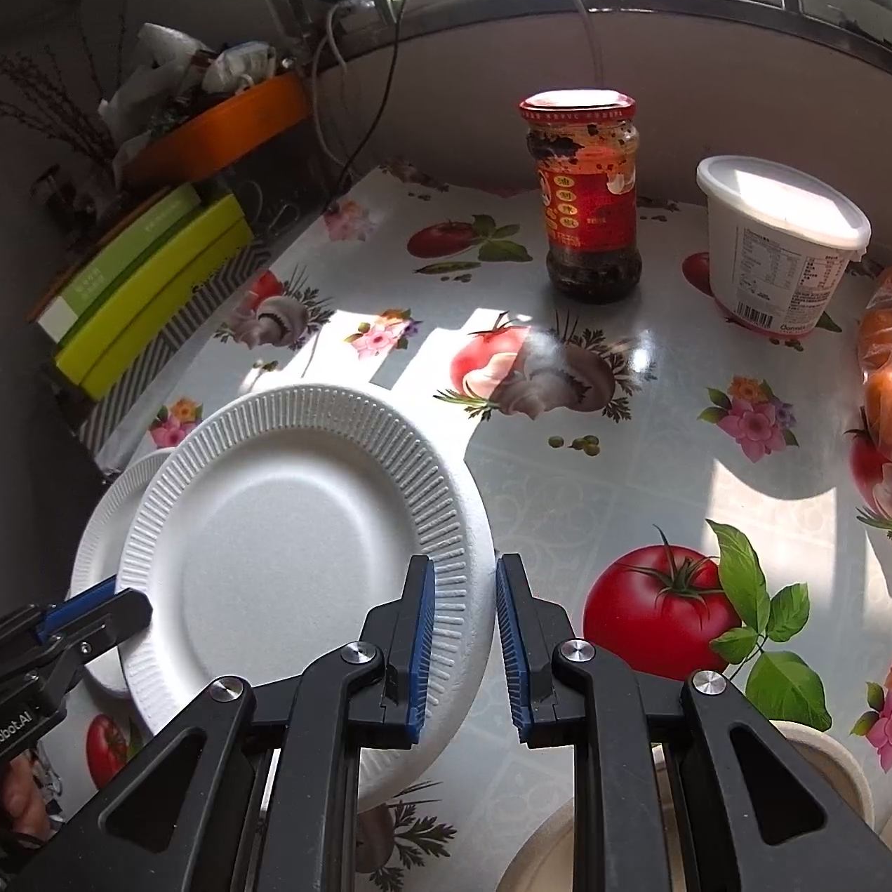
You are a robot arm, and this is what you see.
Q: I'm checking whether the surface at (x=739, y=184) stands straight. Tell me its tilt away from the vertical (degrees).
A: 88°.
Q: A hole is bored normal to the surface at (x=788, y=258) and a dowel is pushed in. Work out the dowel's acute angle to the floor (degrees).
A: 11°.
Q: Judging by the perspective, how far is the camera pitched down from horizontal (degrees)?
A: 52°.
